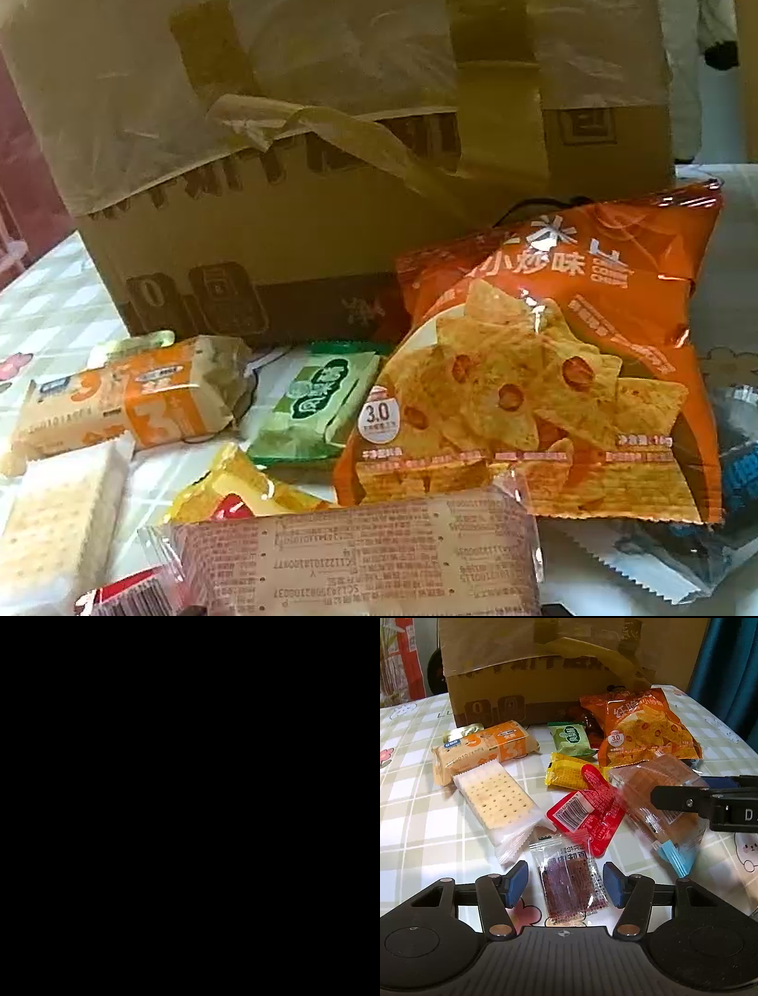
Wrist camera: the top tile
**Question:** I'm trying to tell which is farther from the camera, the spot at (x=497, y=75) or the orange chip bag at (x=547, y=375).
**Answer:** The spot at (x=497, y=75).

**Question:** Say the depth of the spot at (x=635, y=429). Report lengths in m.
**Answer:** About 0.168 metres.

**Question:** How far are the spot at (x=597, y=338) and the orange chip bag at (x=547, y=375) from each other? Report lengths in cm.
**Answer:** About 1.8 centimetres.

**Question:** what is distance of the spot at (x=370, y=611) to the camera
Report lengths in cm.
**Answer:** About 12.3 centimetres.

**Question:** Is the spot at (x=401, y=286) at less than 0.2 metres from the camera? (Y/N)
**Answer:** N.

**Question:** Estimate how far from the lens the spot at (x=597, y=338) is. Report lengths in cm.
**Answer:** About 18.6 centimetres.

